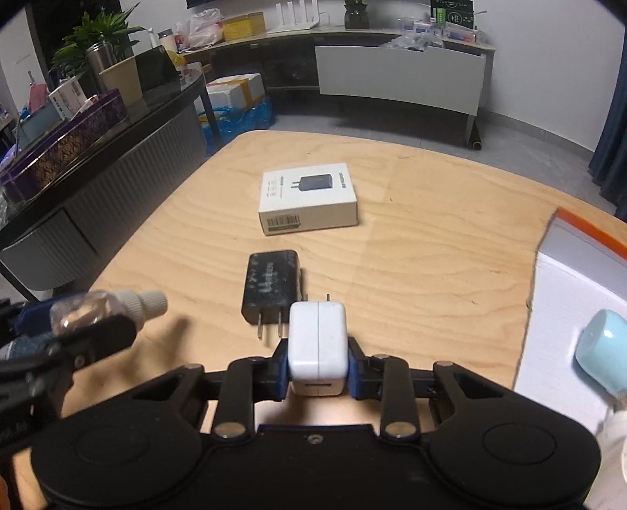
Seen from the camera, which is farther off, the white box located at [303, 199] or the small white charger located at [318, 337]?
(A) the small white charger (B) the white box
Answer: B
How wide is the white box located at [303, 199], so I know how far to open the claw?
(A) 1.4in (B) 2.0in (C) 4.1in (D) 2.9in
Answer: D
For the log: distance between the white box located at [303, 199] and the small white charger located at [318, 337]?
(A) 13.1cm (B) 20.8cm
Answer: A
